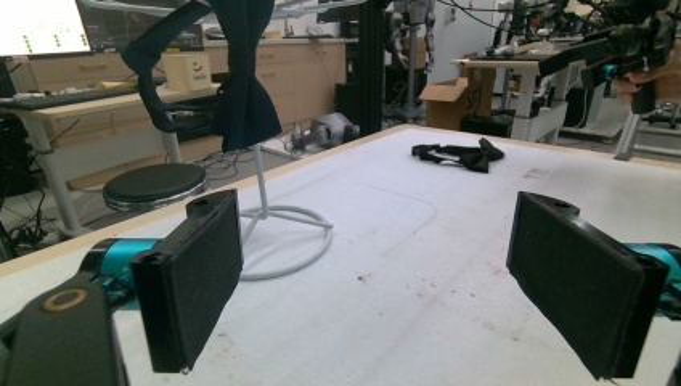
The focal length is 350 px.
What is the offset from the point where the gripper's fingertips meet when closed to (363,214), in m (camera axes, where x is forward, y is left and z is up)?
(0.283, -0.017, -0.018)

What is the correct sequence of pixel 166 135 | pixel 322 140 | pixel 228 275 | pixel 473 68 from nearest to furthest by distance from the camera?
1. pixel 228 275
2. pixel 166 135
3. pixel 473 68
4. pixel 322 140

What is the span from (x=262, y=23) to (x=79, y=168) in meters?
1.753

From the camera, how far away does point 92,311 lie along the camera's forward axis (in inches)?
2.20

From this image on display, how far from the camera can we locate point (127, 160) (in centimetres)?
175.3

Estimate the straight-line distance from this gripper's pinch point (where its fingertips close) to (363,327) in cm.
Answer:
15.5

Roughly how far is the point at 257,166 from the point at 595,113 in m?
3.743

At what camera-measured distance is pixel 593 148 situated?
2577 mm

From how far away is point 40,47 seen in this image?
1.304 metres

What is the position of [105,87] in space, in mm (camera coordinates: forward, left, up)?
(1464, 997, 444)

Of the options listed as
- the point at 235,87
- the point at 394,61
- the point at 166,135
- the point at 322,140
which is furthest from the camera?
the point at 394,61

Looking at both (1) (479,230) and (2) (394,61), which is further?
(2) (394,61)

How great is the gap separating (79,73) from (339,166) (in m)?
2.192

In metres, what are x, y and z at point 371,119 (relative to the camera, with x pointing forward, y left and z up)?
(1.635, -0.145, 0.340)

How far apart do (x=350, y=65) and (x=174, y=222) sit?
3481 mm

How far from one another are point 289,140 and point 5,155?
70.36 inches

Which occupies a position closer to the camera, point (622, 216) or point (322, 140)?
point (622, 216)

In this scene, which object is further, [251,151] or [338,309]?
[251,151]

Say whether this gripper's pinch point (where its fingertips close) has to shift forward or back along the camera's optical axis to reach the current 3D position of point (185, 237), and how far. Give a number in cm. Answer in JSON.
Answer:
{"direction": "back", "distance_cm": 4.1}

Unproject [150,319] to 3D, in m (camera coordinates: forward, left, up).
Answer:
(0.065, 0.036, -0.024)

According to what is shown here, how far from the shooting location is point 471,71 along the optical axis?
2260mm

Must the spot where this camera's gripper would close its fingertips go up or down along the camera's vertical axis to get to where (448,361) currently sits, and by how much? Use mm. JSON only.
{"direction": "down", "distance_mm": 97}

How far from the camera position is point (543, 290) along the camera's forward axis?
0.085m

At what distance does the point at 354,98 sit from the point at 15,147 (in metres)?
2.460

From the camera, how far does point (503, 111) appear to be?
3.473 m

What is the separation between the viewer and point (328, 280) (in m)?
0.292

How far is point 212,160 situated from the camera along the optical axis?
2.652 metres
